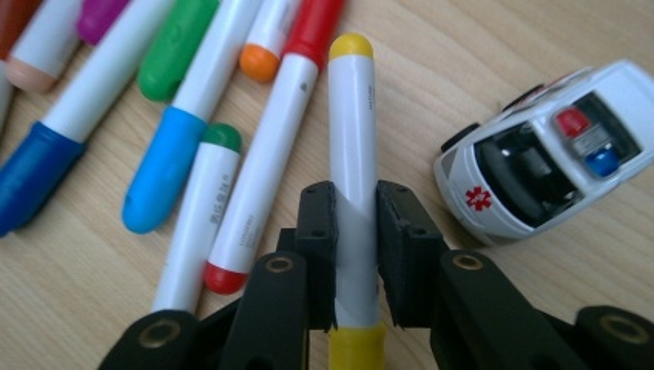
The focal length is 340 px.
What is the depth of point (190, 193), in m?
0.118
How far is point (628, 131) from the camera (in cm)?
9.0
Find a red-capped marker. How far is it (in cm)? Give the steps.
Location: (249, 222)
Edge pixels: (254, 137), (290, 150)
Apparent size = sqrt((290 - 254)**2 + (150 - 137)**2) = 38 px
Actual size ~ 1.4 cm
Depth = focal length * actual size / apparent size = 340 * 1.4 / 38 = 12.5 cm
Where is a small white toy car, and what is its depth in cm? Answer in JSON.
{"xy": [528, 165], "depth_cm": 9.7}
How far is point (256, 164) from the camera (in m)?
0.119
